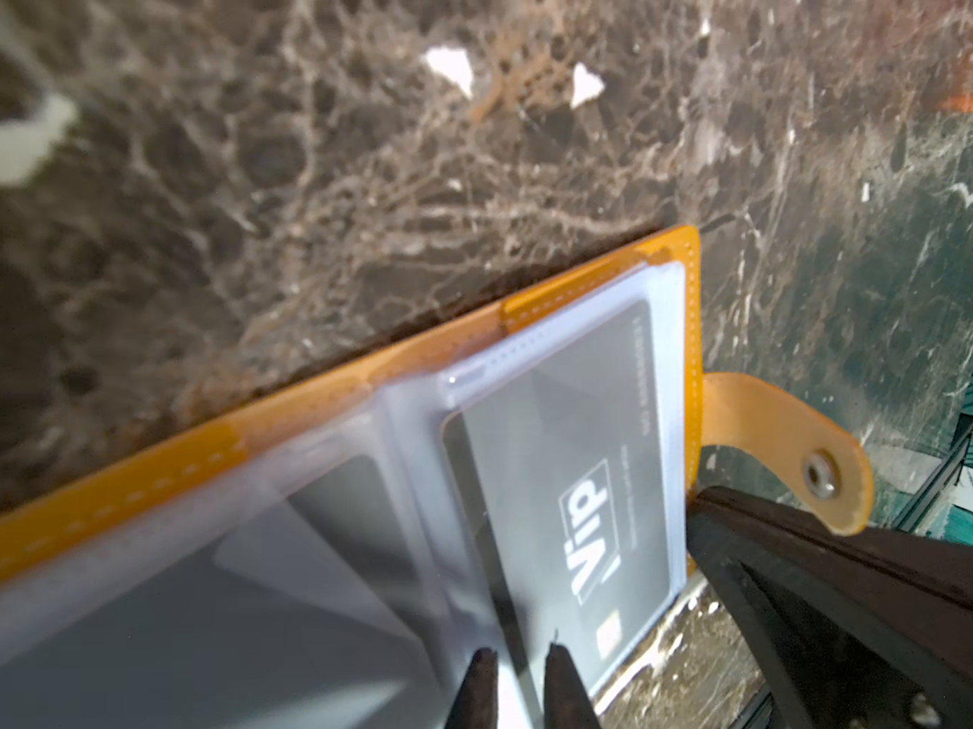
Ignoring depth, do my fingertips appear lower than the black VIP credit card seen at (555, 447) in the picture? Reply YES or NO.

YES

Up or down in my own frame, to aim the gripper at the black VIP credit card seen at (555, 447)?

up

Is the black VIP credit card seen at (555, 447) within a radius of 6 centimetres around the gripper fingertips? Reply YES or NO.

YES

